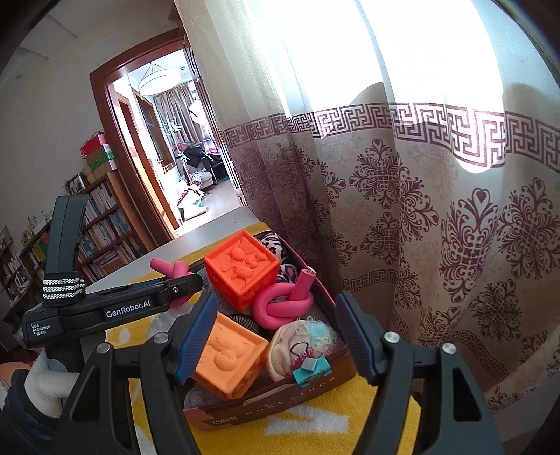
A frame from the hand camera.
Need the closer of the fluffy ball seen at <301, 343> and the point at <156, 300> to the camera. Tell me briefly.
Should be the point at <156, 300>.

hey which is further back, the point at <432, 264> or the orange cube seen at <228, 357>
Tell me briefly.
The point at <432, 264> is farther.

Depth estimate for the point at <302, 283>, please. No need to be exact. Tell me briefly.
That's 0.21 m.

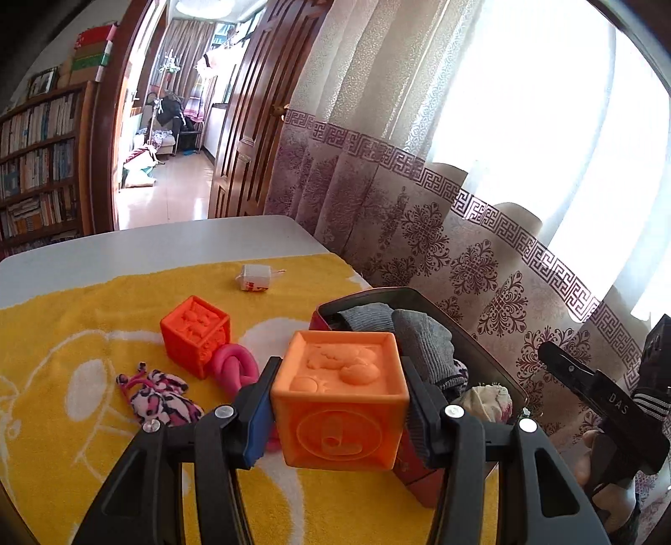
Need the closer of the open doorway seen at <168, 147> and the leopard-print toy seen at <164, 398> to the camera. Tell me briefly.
Should be the leopard-print toy.

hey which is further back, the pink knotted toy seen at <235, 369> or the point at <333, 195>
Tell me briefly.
The point at <333, 195> is farther.

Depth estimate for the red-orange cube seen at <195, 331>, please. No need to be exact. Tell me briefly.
That's 0.21 m.

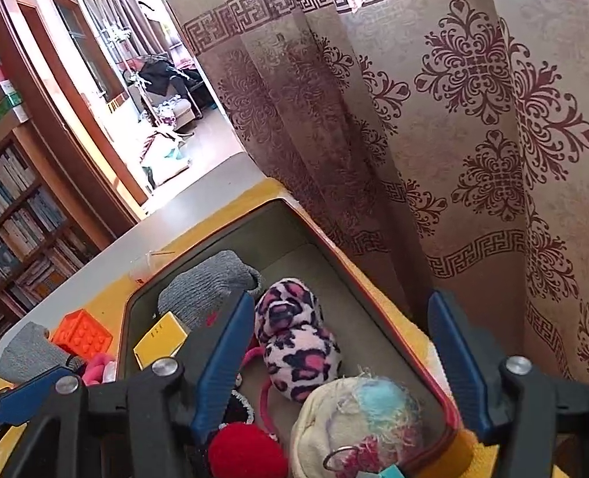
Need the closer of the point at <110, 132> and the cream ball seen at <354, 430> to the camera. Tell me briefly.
Should be the cream ball seen at <354, 430>.

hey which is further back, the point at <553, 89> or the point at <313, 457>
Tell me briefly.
The point at <553, 89> is farther.

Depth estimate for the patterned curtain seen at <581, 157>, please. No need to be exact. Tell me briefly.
That's 0.18 m.

